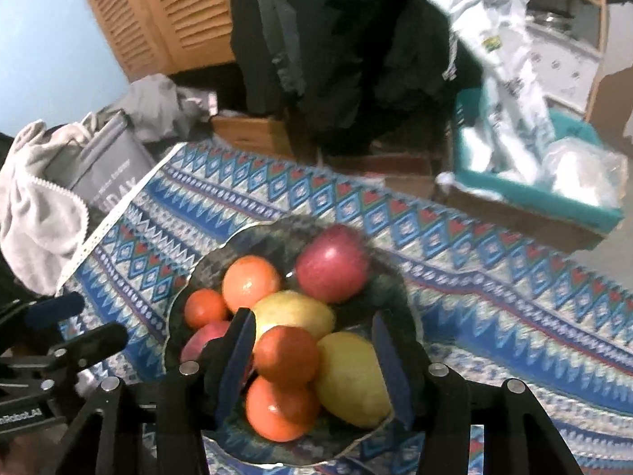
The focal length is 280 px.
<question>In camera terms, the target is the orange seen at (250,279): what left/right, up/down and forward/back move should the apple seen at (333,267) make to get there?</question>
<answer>left 0.076 meters, down 0.014 meters and forward 0.034 meters</answer>
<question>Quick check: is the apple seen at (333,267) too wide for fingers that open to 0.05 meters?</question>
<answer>yes</answer>
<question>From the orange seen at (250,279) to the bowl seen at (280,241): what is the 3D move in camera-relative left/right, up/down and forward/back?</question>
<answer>right 0.021 meters, up 0.038 meters and forward 0.066 meters</answer>
